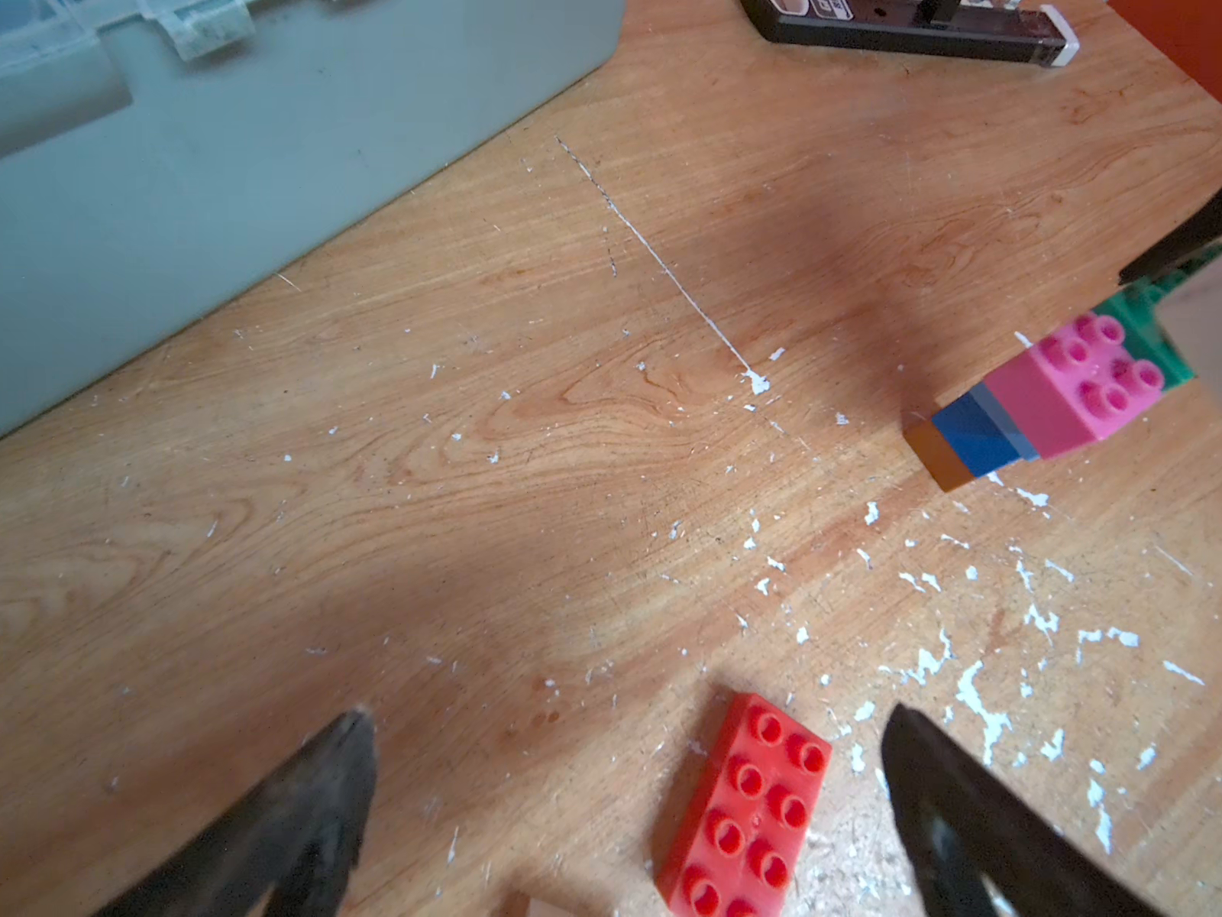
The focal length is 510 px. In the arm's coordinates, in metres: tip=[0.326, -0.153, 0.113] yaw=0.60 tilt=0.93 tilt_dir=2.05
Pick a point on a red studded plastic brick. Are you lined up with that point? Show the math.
Red studded plastic brick: at (738, 842)
Going straight down, the gripper lands at: (580, 723)
Offset right in the image ≈ 0.048 m
Offset up in the image ≈ -0.031 m
Image right, in the arm's axes = (cos(yaw), sin(yaw)) = (cos(0.60), sin(0.60)) = (0.825, 0.565)
Image up, in the arm's axes = (-sin(yaw), cos(yaw)) = (-0.565, 0.825)
Move = offset right * image right + offset up * image up = 0.048 * (0.825, 0.565) + (-0.031) * (-0.565, 0.825) = (0.057, 0.002) m
Target = tip + move = (0.326, -0.153) + (0.057, 0.002) = (0.383, -0.151) m
Length of the move = sqrt(0.057^2 + 0.002^2) = 0.057 m
Lined up (within 0.02 m)? 0.057 >= 0.02, so no
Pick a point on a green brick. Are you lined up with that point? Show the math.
Green brick: at (1136, 300)
Going straight down, the gripper lands at: (580, 723)
Offset right in the image ≈ 0.178 m
Offset up in the image ≈ 0.123 m
Image right, in the arm's axes = (cos(yaw), sin(yaw)) = (cos(0.60), sin(0.60)) = (0.825, 0.565)
Image up, in the arm's axes = (-sin(yaw), cos(yaw)) = (-0.565, 0.825)
Move = offset right * image right + offset up * image up = 0.178 * (0.825, 0.565) + 0.123 * (-0.565, 0.825) = (0.077, 0.202) m
Target = tip + move = (0.326, -0.153) + (0.077, 0.202) = (0.403, 0.049) m
Length of the move = sqrt(0.077^2 + 0.202^2) = 0.216 m
Lined up (within 0.02 m)? 0.216 >= 0.02, so no
